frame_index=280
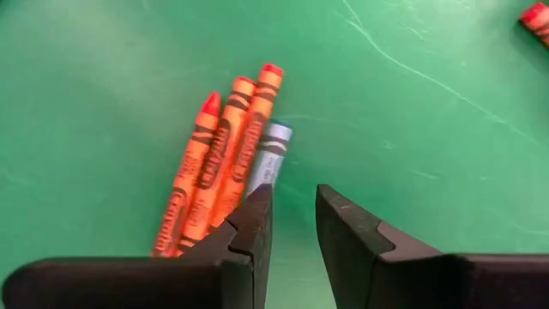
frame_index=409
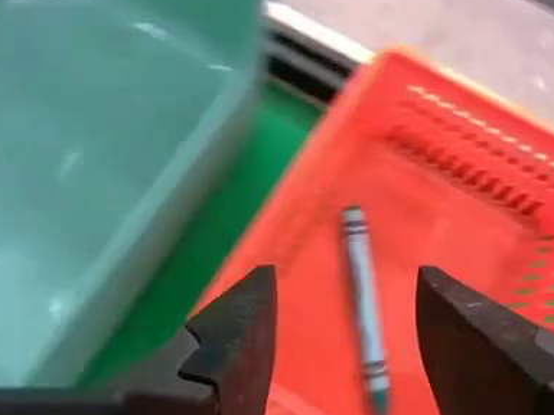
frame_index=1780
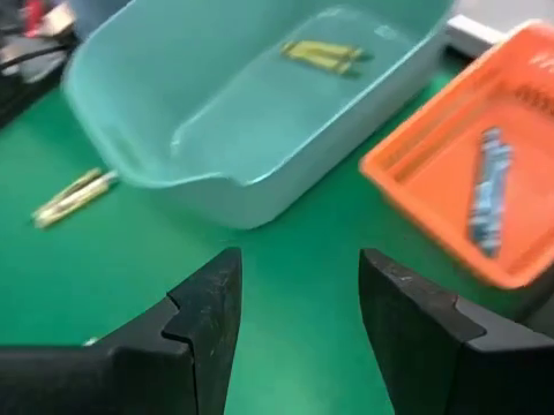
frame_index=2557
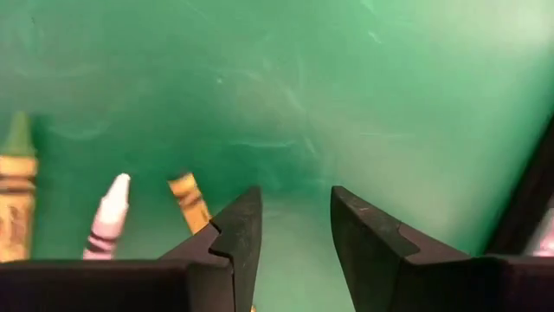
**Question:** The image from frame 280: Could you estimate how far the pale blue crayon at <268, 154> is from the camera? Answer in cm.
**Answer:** 11.5

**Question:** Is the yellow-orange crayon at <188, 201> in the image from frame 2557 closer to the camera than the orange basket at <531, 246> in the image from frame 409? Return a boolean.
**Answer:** True

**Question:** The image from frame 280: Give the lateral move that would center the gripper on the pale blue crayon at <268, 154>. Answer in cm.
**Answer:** left 1.3

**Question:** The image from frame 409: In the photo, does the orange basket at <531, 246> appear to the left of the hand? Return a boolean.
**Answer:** False

